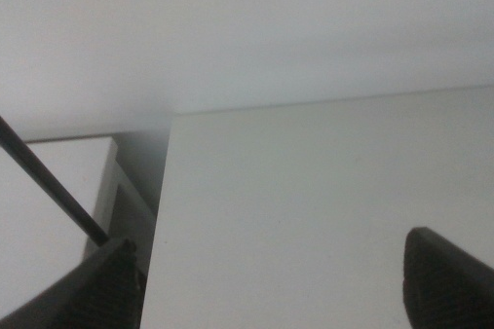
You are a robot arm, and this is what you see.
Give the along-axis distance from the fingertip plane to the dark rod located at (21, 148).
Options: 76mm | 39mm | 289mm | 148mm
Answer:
289mm
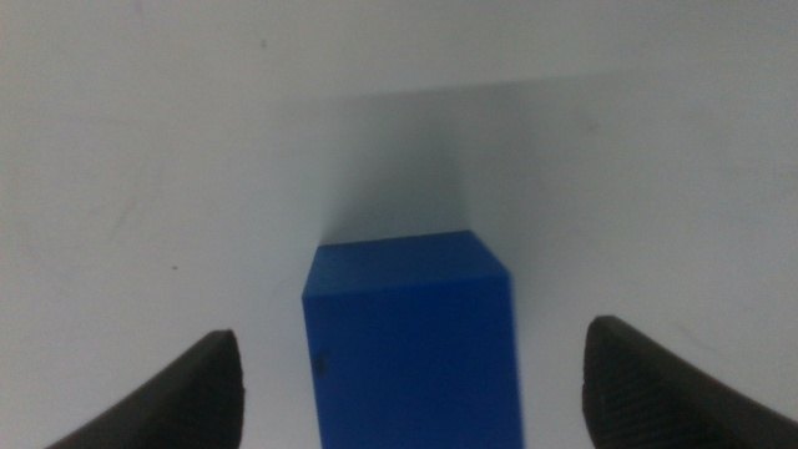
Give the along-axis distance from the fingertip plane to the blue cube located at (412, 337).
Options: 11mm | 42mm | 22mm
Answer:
11mm
